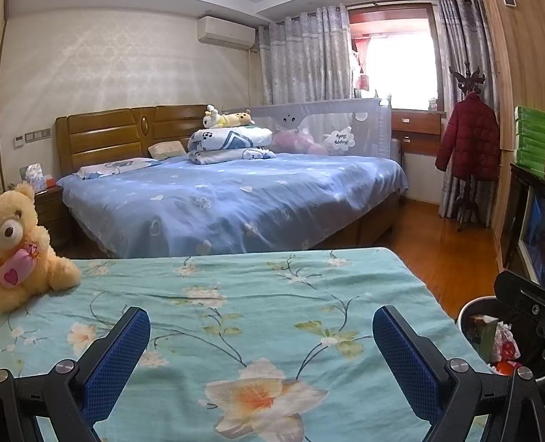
How far from the camera would you say point 275,45 is? Answer in a sentence.
The distance from the camera to point 275,45 comes out to 9.3 ft.
How far from the camera would you say point 417,105 is? Answer in a sentence.
Measured from the camera, point 417,105 is 7.6 ft away.
whats closer to the camera point 402,394 or point 386,129
Answer in a sentence.
Between point 402,394 and point 386,129, the lens is nearest to point 402,394.
From where this photo was taken, how far away is point 96,160? Answer in a sentence.
Measured from the camera, point 96,160 is 6.3 ft away.
Which object lies further away from the lens, point 171,192 or point 168,60? Answer in a sentence.
From the camera's viewpoint, the farther of point 171,192 and point 168,60 is point 168,60.
If you measured straight from point 386,129 to point 417,105 with a ruler, what would you get? Answer in a sentence.
The distance separating point 386,129 and point 417,105 is roughly 3.3 ft.
